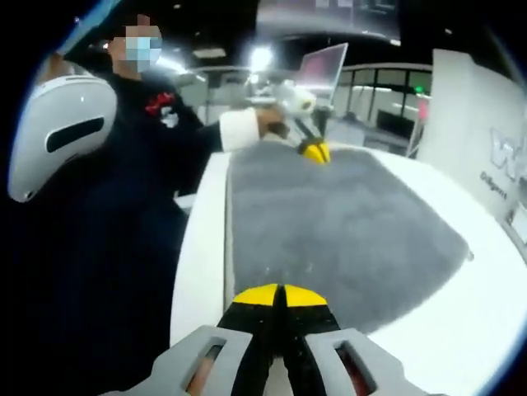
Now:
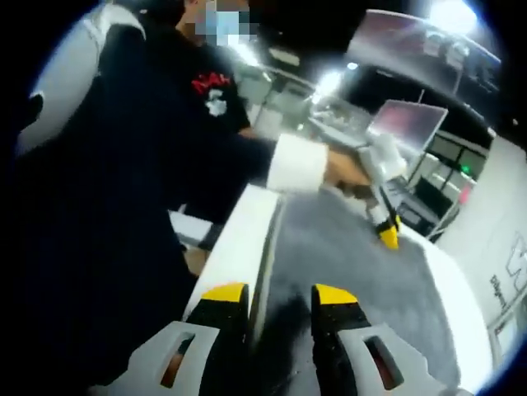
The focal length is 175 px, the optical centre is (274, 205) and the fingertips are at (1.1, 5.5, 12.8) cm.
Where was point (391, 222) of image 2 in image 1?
[309, 141]
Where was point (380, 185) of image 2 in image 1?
[294, 118]
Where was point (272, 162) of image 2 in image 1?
[220, 134]
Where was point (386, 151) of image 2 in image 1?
[284, 90]
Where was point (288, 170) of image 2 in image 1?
[232, 134]
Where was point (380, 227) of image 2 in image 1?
[300, 148]
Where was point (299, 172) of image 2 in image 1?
[239, 133]
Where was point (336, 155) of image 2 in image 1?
[260, 112]
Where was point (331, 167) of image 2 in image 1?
[260, 121]
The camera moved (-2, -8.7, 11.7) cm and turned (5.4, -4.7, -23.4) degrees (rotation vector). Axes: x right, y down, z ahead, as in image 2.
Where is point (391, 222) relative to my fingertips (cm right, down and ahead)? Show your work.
In image 1: (309, 141)
Lens distortion: too large to triangulate
Depth by eye ~ 25.1 cm
Right of the camera ~ 20.1 cm
Down from the camera ~ 2.9 cm
From the fingertips = (right, down, depth) - fingertips = (20.1, 2.9, 25.1) - (1.1, 5.5, 12.8) = (19.0, -2.6, 12.3) cm
Would the fingertips close on that exact spot? no
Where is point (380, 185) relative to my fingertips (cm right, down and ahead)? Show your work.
In image 1: (294, 118)
Lens distortion: too large to triangulate
Depth by eye ~ 23.9 cm
Right of the camera ~ 16.6 cm
Down from the camera ~ -3.2 cm
From the fingertips = (right, down, depth) - fingertips = (16.6, -3.2, 23.9) - (1.1, 5.5, 12.8) = (15.5, -8.7, 11.1) cm
Would the fingertips close on that exact spot? no
